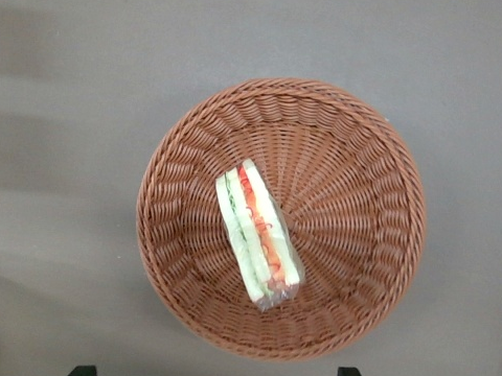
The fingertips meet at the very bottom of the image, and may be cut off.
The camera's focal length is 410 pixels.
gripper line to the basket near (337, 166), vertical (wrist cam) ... up by 8.7 centimetres
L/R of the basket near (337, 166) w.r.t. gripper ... right
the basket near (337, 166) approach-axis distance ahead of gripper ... 29.0 centimetres
